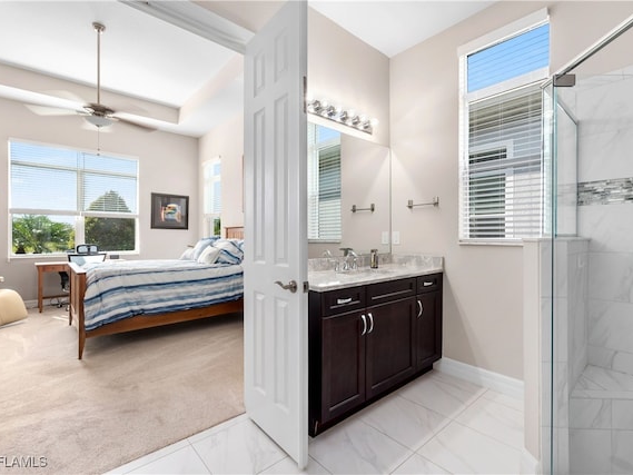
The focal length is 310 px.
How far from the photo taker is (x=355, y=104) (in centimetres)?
283

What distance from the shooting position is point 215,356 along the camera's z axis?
3.06 m

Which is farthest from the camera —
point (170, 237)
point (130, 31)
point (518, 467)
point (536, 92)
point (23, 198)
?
point (170, 237)

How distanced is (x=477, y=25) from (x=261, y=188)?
2232 mm

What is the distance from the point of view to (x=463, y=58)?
2.55 meters

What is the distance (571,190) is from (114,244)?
6.54 meters

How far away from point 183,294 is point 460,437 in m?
3.03

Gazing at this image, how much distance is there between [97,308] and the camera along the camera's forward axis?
3.06 metres

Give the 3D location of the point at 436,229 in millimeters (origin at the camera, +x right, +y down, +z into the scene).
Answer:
(1058, -68, 2706)

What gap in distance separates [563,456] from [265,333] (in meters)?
1.62

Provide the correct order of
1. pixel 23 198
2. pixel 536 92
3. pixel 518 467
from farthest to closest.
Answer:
pixel 23 198, pixel 536 92, pixel 518 467

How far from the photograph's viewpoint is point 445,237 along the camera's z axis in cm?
265

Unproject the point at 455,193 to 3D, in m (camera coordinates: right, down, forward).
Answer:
(1.16, -0.37, 2.57)

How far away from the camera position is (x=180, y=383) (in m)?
2.51

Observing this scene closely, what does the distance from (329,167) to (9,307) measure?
424 cm

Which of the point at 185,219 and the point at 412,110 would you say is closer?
the point at 412,110

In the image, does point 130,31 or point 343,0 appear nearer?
point 343,0

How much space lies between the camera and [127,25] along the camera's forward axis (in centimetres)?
341

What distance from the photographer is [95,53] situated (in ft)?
12.9

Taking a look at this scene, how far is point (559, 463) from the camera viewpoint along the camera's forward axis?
4.86 feet

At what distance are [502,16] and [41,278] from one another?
249 inches

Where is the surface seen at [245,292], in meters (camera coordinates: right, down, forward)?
(-0.46, 0.35, 2.03)

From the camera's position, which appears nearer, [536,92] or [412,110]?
[536,92]
